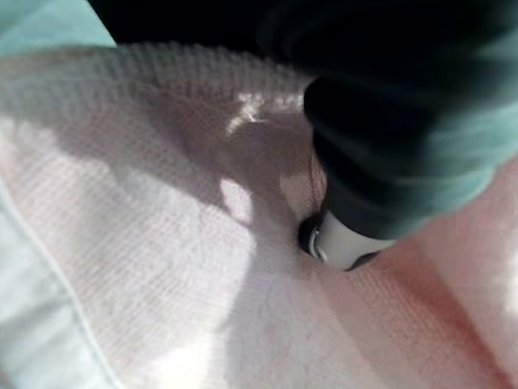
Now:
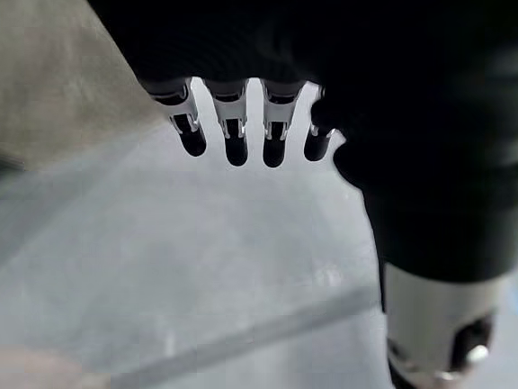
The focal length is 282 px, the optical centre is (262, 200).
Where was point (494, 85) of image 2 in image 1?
on the gripper
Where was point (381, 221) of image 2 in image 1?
on the gripper
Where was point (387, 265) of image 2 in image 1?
on the gripper
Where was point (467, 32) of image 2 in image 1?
on the gripper
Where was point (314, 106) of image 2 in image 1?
on the gripper
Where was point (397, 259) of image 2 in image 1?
on the gripper
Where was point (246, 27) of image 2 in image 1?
on the gripper
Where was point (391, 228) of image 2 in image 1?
on the gripper
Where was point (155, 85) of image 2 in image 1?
on the gripper
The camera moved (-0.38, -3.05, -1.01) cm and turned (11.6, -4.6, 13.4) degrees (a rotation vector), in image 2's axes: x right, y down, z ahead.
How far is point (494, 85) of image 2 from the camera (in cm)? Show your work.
Match in image 1: it moves with the camera, so can't triangulate
Depth by eye ≈ 4.8 cm
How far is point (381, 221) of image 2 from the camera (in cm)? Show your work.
Match in image 1: it moves with the camera, so can't triangulate
Depth by eye ≈ 7.7 cm
